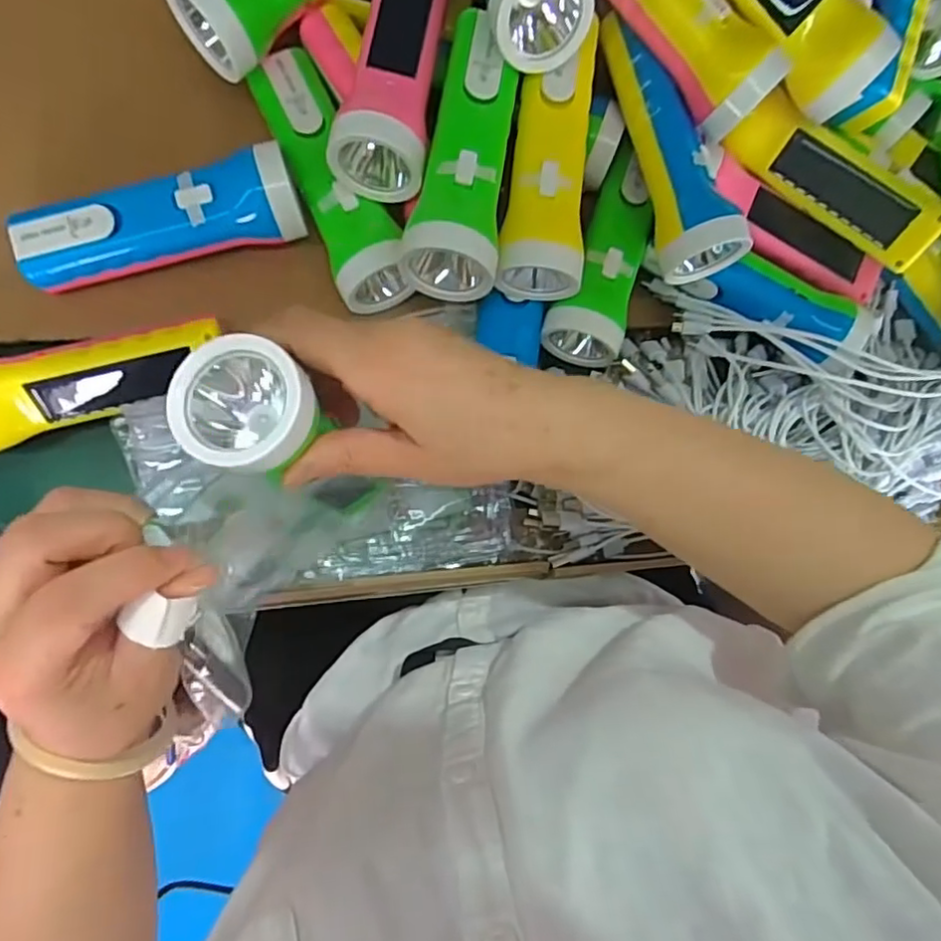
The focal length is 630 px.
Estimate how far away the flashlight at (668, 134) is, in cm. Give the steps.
Endpoints: (615, 15), (682, 286)
Real size ≈ 17.2 cm
Size in the image = √((682 − 615)² + (286 − 15)²) = 279 px
Depth = focal length × real size / size in the image = 630 × 17.2 / 279 = 38.8 cm
